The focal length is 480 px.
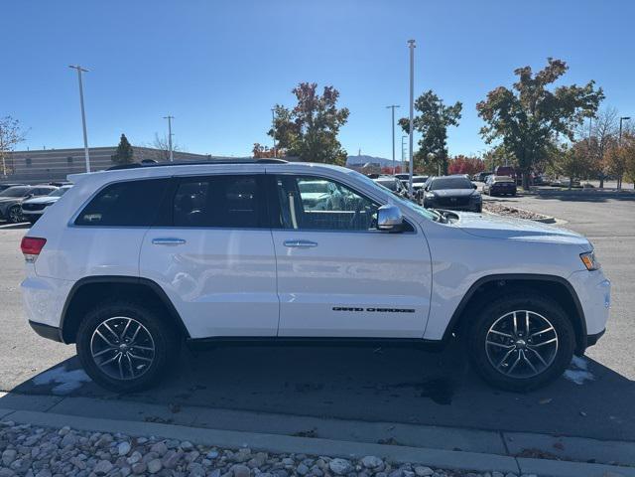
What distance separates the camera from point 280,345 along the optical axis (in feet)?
12.7

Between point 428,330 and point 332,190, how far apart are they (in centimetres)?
134

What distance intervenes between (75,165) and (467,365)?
8061 cm

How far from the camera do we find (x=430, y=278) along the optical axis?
3617 mm

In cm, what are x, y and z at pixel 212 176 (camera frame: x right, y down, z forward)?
(-86, -51, 394)

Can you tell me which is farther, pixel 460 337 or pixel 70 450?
pixel 460 337

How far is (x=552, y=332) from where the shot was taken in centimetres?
373

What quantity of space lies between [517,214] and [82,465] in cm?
1806

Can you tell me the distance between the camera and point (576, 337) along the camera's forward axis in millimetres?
3783

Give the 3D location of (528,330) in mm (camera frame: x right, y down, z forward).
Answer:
(1645, 716, 3754)

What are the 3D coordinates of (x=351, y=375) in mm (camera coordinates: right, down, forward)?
(302, 1203, 4242)

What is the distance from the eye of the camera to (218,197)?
388 centimetres

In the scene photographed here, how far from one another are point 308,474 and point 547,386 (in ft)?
7.20

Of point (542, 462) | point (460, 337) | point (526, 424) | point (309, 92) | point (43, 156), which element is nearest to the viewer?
point (542, 462)

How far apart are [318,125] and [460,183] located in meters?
30.8

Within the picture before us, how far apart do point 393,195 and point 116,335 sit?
2549 millimetres

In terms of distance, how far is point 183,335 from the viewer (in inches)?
156

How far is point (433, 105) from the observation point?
1917 inches

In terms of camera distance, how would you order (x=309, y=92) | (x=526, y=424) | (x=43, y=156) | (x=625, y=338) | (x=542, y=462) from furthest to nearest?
(x=43, y=156)
(x=309, y=92)
(x=625, y=338)
(x=526, y=424)
(x=542, y=462)

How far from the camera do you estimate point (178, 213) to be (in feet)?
12.7

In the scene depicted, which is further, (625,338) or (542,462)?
(625,338)

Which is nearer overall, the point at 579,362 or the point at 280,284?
the point at 280,284

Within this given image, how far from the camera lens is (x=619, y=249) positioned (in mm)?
10484
